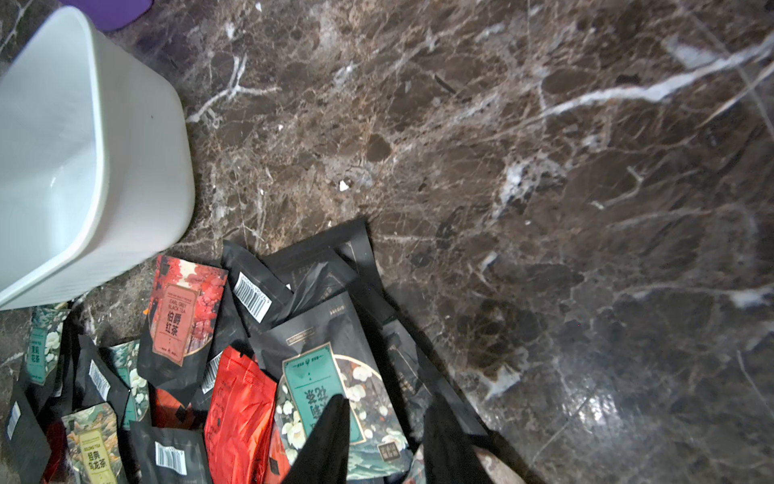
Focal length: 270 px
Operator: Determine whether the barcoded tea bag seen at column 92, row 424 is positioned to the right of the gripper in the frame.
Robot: no
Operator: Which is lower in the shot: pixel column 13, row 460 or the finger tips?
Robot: pixel column 13, row 460
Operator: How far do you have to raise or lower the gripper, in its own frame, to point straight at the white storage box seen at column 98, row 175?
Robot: 54mm up
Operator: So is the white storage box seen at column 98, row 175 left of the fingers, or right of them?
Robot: left
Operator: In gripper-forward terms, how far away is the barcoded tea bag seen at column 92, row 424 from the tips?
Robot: around 80mm
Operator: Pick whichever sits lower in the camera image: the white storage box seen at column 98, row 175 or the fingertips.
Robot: the fingertips
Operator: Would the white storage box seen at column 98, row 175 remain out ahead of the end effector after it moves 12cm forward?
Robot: no
